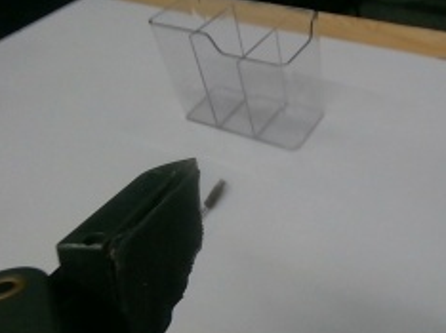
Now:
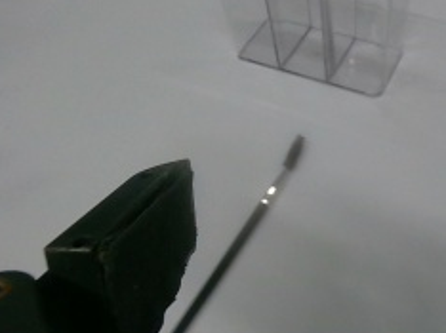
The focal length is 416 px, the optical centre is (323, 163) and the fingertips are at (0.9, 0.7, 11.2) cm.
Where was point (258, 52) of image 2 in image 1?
[203, 114]
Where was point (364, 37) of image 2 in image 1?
[295, 102]
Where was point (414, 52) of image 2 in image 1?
[333, 114]
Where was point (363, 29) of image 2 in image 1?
[293, 96]
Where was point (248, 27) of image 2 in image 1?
[195, 94]
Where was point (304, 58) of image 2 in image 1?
[241, 119]
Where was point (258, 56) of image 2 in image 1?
[203, 117]
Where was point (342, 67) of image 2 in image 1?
[270, 126]
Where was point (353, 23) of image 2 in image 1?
[284, 91]
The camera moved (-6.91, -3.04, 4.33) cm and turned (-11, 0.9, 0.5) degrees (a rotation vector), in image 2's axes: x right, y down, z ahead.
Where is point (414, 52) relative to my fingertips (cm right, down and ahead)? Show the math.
In image 1: (333, 114)
Lens distortion: small
Corrected for the turn = (333, 114) rotated by (11, -0.9, -0.5) degrees = (326, 30)
Shift in x = 326 - 414 = -88 px
Pixels from centre = 326 - 323 = 3 px
Depth = (focal length * move right - pixels from centre * move ahead) / shift = (416 * (-6.91) - 3 * 4.33) / (-88) = (-2874.56 - 12.99) / (-88) = -2887.55 / (-88) = 32.8 cm
Right of the camera = (x - centre x) * depth / focal length = (414 - 323) * 32.8 / 416 = 7.2 cm
Down from the camera = (y - centre y) * depth / focal length = (52 - 163) * 32.8 / 416 = -8.8 cm
From the fingertips = (right, down, depth) - fingertips = (7.2, -8.8, 32.8) - (0.9, 0.7, 11.2) = (6.3, -9.5, 21.6) cm
Would closing now pinch that exact spot? no
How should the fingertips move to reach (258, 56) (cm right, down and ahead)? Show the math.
In image 1: (203, 117)
Lens distortion: small
Corrected for the turn = (203, 117) rotated by (11, -0.9, -0.5) degrees = (190, 34)
Shift in x = 190 - 258 = -68 px
Pixels from centre = 190 - 323 = -133 px
Depth = (focal length * move right - pixels from centre * move ahead) / shift = (416 * (-6.91) - (-133) * 4.33) / (-68) = (-2874.56 - (-575.89)) / (-68) = -2298.67 / (-68) = 33.8 cm
Right of the camera = (x - centre x) * depth / focal length = (258 - 323) * 33.8 / 416 = -5.3 cm
Down from the camera = (y - centre y) * depth / focal length = (56 - 163) * 33.8 / 416 = -8.7 cm
From the fingertips = (right, down, depth) - fingertips = (-5.3, -8.7, 33.8) - (0.9, 0.7, 11.2) = (-6.2, -9.4, 22.6) cm
Would closing now pinch that exact spot? no
